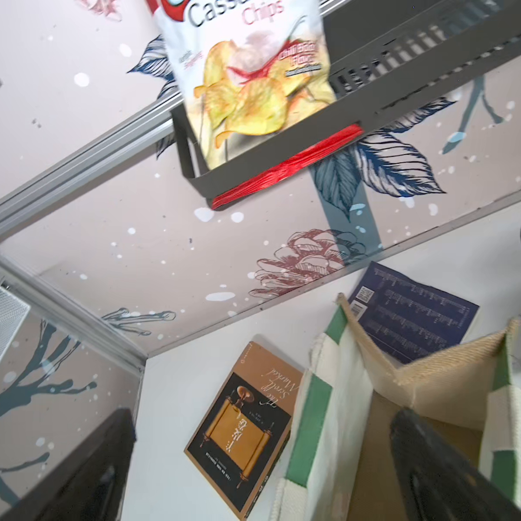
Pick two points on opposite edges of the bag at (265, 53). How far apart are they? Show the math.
Real span: about 15.9 cm
Opposite edges: (178, 85), (323, 33)
Span in the image = sqrt((323 - 178)^2 + (85 - 33)^2) = 154 px
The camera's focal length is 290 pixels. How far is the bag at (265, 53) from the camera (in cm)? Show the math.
Distance = focal length * real span / span in the image = 290 * 15.9 / 154 = 29.9 cm
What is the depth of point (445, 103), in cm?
47.3
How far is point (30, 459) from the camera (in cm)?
46.7
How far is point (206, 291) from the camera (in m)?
0.652
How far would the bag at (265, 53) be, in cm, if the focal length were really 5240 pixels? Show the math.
Distance = focal length * real span / span in the image = 5240 * 15.9 / 154 = 541.0 cm
